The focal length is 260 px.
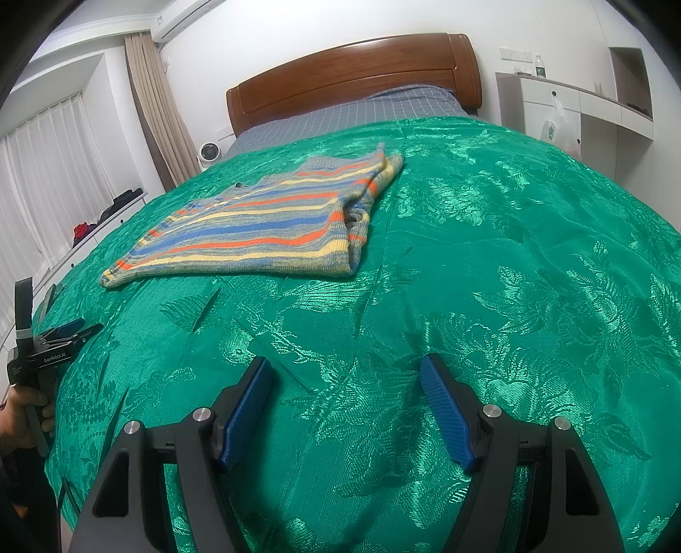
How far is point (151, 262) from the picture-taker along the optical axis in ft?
0.771

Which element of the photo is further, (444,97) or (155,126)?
(155,126)

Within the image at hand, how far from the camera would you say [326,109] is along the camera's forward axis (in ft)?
4.299

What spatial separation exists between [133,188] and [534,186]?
2.676m

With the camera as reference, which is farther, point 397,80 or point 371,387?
point 397,80

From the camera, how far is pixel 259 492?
0.066m

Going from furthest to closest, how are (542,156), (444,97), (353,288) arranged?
(444,97)
(542,156)
(353,288)

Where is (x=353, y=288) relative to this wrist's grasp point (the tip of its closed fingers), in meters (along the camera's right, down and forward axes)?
(0.003, -0.038, 0.011)

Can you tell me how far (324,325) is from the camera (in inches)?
4.86

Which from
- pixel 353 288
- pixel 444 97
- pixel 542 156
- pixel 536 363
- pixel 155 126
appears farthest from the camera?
pixel 155 126

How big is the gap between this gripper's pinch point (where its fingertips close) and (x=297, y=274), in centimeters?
6.4

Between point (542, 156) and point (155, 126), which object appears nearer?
point (542, 156)

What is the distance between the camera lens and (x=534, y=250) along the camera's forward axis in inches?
5.18

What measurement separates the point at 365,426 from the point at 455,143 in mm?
423

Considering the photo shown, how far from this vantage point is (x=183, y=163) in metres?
1.889

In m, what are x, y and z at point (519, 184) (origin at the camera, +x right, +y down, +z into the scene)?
(0.167, -0.102, 0.195)

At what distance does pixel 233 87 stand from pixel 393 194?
217.0cm

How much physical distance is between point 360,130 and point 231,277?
0.736 m

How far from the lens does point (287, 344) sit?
118 millimetres

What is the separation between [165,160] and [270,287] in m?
2.526

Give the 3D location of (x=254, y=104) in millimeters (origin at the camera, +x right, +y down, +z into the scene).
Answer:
(-687, -1410, 1521)

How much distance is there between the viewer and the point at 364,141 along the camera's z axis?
20.29 inches

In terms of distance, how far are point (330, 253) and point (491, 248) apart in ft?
0.330

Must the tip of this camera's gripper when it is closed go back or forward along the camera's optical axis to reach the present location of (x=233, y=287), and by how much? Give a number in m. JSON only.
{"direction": "forward", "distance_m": 0.036}

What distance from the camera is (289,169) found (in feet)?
1.467

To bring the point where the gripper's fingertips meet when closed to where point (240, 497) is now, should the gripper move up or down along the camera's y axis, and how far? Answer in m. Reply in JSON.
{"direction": "down", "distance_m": 0.036}

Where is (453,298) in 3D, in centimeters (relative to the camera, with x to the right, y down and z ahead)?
(5.2, 0.4, 11.9)
